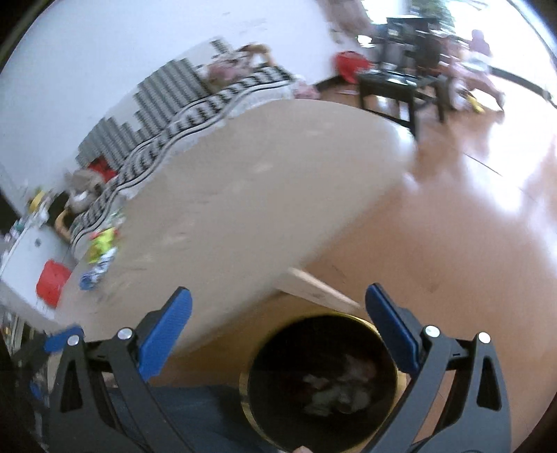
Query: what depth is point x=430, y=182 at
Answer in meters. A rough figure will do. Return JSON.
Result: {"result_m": 0.67}
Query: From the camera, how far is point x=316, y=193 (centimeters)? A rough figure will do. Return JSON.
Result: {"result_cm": 20}
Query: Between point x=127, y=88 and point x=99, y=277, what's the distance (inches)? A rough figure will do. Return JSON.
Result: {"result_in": 61}
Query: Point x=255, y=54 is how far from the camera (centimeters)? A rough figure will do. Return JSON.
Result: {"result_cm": 92}
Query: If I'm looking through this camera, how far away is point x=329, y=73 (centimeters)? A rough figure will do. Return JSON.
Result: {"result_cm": 165}
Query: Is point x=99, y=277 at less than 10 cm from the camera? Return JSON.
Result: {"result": false}
